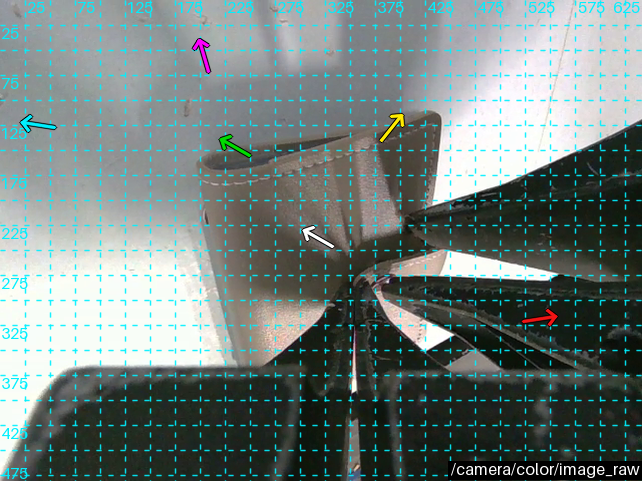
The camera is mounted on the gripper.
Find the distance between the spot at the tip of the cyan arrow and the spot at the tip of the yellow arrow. 0.098 m
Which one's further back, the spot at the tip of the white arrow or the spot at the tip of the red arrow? the spot at the tip of the white arrow
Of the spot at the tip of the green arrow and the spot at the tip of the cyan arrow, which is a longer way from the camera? the spot at the tip of the green arrow
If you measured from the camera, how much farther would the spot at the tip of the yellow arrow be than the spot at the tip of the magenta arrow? 0.036 m
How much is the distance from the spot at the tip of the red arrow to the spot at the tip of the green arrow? 0.091 m
